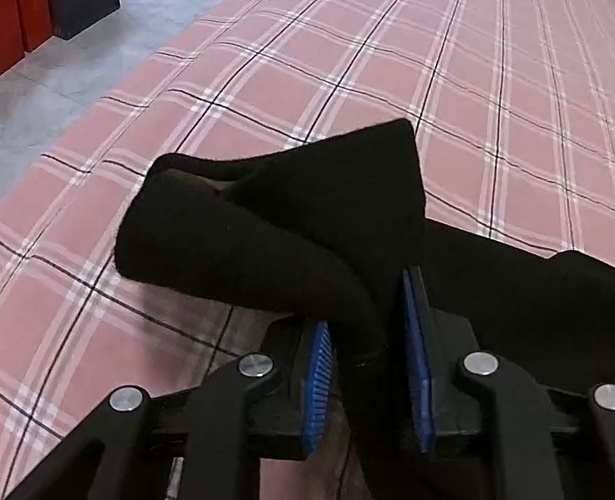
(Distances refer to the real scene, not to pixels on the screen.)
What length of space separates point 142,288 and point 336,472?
0.145 m

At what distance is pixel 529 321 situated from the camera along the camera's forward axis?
0.258 meters

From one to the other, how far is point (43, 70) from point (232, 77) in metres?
1.076

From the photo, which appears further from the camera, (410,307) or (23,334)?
(23,334)

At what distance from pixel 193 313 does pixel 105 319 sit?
0.170 feet

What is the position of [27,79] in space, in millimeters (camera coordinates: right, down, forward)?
(-851, -449, 1017)

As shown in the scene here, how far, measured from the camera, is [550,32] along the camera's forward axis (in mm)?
590

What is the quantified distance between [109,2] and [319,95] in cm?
128.4

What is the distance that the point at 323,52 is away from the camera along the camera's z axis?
1.321 ft

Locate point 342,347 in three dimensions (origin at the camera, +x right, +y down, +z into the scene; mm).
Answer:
(8, 25, 108)

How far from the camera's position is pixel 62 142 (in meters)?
0.318

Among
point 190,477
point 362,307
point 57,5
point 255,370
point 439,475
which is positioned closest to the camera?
point 190,477

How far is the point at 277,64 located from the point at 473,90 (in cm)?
21.2

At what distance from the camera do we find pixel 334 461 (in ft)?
0.681

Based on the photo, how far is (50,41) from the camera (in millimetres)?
1125

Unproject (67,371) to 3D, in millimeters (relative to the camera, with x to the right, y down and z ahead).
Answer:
(-132, 70, 205)

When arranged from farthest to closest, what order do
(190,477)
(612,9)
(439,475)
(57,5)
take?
(57,5)
(612,9)
(439,475)
(190,477)

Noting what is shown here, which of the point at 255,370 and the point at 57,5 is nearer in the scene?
the point at 255,370

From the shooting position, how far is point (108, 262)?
244 millimetres

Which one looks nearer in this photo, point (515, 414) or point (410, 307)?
point (515, 414)

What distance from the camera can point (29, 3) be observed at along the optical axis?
3.129ft

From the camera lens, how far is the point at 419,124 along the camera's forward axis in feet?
1.198

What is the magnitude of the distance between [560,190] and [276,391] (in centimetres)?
37.6
